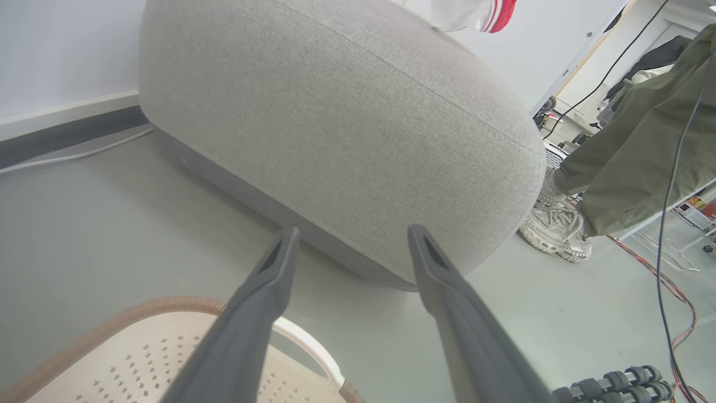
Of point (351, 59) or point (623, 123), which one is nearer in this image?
point (351, 59)

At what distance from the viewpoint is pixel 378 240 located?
0.352 meters

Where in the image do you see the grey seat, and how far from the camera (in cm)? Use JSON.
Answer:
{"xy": [335, 123], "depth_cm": 29.5}

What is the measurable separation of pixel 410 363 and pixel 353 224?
24.4cm

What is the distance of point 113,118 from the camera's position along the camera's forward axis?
473mm

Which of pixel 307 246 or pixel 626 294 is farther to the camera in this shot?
pixel 626 294

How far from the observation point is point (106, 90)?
0.449 m

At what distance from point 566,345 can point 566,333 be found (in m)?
0.044

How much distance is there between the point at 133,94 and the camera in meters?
0.487

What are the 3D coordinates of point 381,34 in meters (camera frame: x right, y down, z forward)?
(0.023, -0.195, 0.292)

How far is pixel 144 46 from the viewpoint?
32.4cm

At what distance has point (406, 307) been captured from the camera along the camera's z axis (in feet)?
1.618

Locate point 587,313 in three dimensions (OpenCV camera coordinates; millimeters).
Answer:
(634, 279, 738)

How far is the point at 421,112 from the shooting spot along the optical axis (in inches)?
10.90

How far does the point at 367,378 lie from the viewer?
375 mm

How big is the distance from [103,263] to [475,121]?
476 millimetres

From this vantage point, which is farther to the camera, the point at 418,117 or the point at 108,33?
the point at 108,33

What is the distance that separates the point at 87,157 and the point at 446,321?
60.6cm
